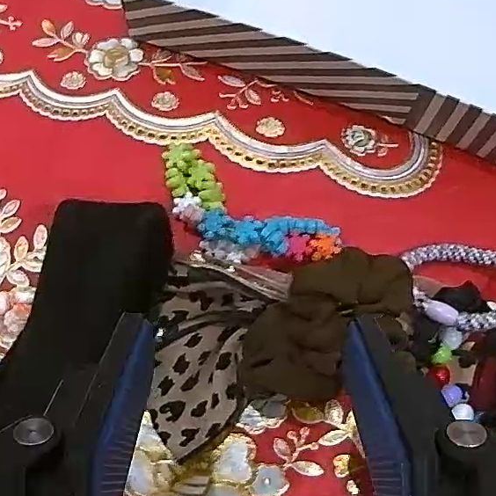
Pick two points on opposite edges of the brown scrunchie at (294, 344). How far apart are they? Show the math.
Physical size ≈ 6.7 cm
Opposite edges: (244, 388), (405, 264)
Apparent size = sqrt((405 - 244)^2 + (388 - 264)^2) = 203 px
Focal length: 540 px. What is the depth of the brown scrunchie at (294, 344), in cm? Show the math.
Depth = focal length * physical size / apparent size = 540 * 6.7 / 203 = 17.8 cm
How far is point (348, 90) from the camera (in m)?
0.240
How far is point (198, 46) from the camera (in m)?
0.253
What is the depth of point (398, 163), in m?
0.245
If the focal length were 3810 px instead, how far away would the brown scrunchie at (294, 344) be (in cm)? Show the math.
Depth = focal length * physical size / apparent size = 3810 * 6.7 / 203 = 125.7 cm
